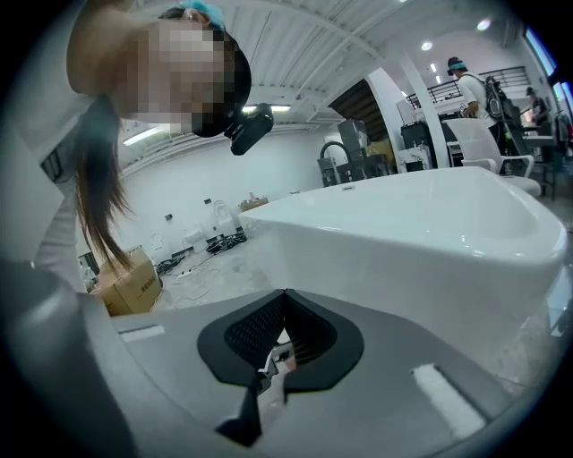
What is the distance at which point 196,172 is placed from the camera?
9.780 feet

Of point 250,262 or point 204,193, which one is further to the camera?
point 204,193

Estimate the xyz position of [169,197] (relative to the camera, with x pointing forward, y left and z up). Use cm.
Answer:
(275.9, 298.2, 69.1)

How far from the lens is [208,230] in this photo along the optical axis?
324.3cm

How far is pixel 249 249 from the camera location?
192.2cm

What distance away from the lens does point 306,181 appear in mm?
4319

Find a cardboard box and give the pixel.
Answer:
[133, 276]

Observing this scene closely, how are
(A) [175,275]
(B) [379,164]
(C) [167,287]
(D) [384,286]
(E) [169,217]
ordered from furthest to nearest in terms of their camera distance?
(E) [169,217] → (B) [379,164] → (A) [175,275] → (C) [167,287] → (D) [384,286]

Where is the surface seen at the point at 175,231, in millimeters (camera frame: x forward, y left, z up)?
(2894, 2856, -175)

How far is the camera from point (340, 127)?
2.960 meters

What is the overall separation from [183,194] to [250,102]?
273.0 cm

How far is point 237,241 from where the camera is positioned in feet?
7.705

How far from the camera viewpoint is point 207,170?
10.140 ft

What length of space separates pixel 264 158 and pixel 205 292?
365.7 centimetres

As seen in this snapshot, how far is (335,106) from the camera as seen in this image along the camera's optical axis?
2.987 m

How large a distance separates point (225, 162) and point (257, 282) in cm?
338.0

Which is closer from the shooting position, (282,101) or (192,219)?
(282,101)

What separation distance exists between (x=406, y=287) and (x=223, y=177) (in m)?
3.887
